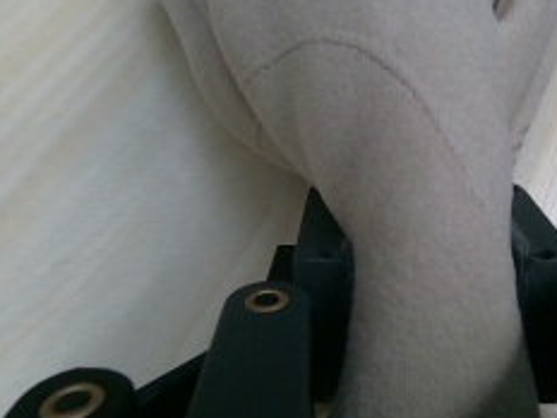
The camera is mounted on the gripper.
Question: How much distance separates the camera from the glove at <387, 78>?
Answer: approximately 0.084 metres

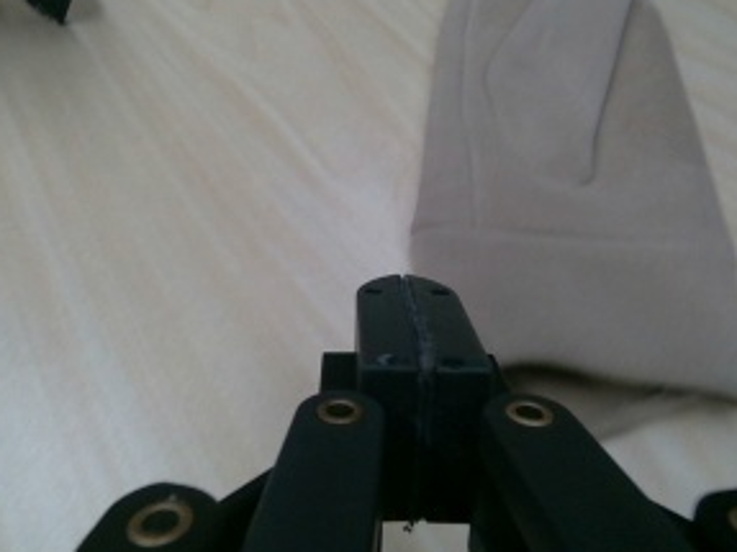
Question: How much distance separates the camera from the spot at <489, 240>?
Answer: approximately 0.171 metres

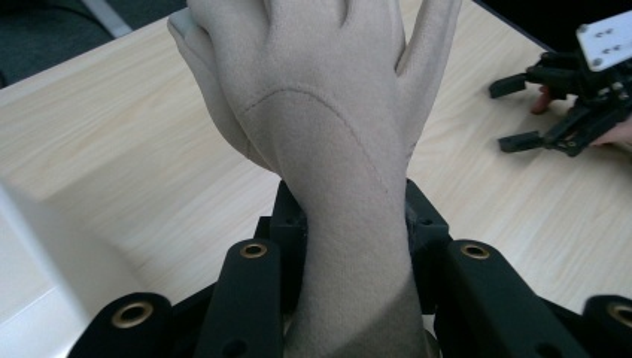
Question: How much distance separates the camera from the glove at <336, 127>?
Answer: approximately 0.084 metres

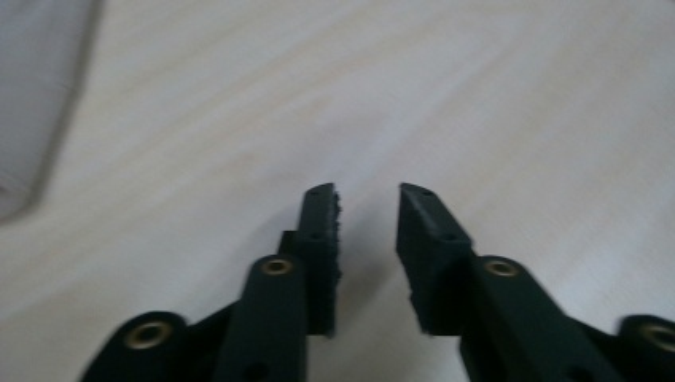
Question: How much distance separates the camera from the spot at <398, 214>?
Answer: approximately 0.099 metres

